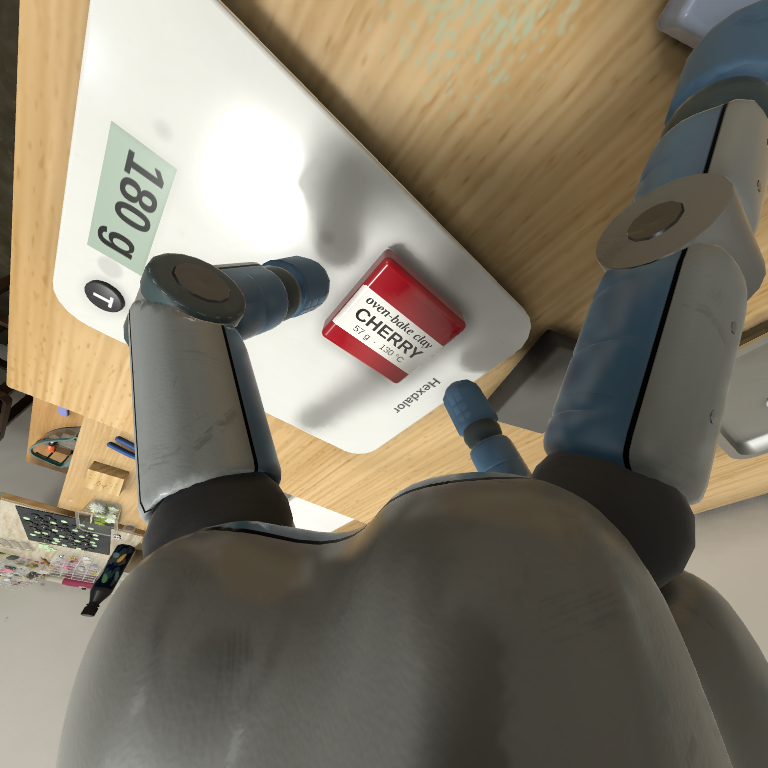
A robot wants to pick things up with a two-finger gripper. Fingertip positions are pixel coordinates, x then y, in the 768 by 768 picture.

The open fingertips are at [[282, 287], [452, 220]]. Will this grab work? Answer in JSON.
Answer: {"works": false, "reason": "slips"}

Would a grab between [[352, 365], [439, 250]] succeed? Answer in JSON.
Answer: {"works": true}

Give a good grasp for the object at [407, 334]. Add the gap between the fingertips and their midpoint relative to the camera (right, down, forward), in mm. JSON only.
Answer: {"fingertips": [[333, 272], [441, 356]], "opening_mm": 77, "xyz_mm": [5, -35, 172]}

